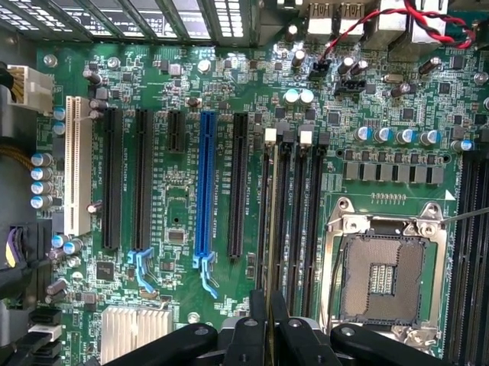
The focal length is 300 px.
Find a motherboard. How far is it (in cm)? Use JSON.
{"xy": [204, 175], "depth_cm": 19.0}
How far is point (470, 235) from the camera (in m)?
0.19
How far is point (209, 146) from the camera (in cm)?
18.9
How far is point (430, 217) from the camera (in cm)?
19.1
